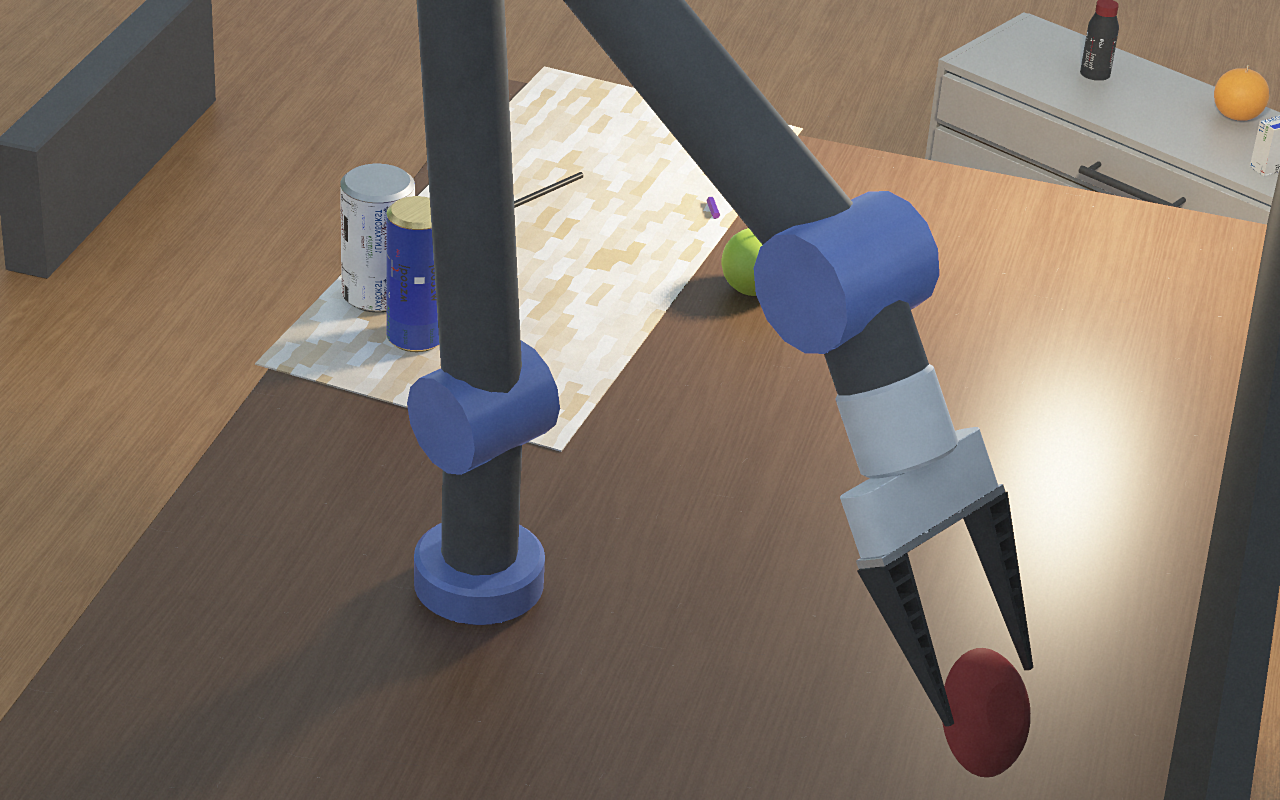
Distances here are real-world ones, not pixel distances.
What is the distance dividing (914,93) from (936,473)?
2.887 m

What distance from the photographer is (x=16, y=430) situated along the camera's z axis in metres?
3.429

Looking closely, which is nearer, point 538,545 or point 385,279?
point 538,545

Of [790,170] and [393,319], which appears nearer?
[790,170]

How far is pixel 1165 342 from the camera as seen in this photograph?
234.4cm

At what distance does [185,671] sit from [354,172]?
55.8cm

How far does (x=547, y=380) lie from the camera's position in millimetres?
1887

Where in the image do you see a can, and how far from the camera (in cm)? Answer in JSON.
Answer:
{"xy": [368, 231], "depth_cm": 225.3}

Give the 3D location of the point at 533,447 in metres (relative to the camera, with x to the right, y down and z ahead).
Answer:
(-0.090, 0.040, 2.152)

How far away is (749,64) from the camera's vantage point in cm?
443.5

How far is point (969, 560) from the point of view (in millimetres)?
2059

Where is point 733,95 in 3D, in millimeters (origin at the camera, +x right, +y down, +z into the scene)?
(57, -187, 1560)

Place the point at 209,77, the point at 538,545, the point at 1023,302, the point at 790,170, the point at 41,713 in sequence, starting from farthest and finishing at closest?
the point at 209,77 > the point at 1023,302 > the point at 538,545 > the point at 41,713 > the point at 790,170

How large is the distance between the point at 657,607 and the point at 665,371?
0.329 meters

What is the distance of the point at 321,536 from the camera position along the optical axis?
6.680ft

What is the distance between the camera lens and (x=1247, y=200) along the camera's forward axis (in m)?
3.295

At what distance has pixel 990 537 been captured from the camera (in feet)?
5.262

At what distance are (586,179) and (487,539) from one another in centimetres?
68.0
